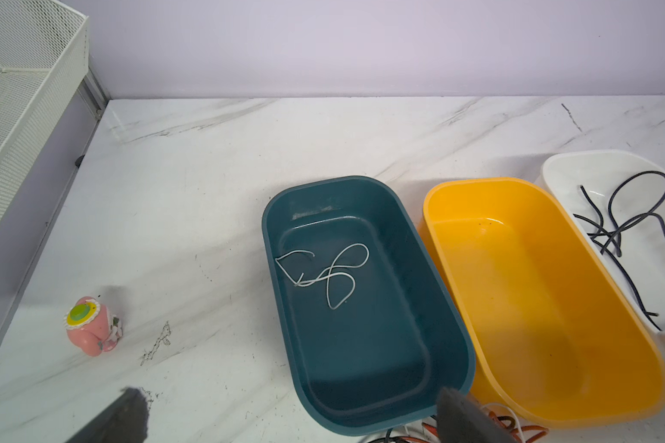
To get the yellow tub at 537,301 over to the teal tub at 371,345, would it have to go right or left in the image? left
Is the straight-line separation between the teal bin at 334,185 and the gripper's fingertips more than 50 cm? nope
In image coordinates, must the teal tub at 371,345 move up or down to reach the teal bin at 334,185? up
In the image, to move the yellow tub at 537,301 to the teal bin at 334,185, is the direction down or up? up
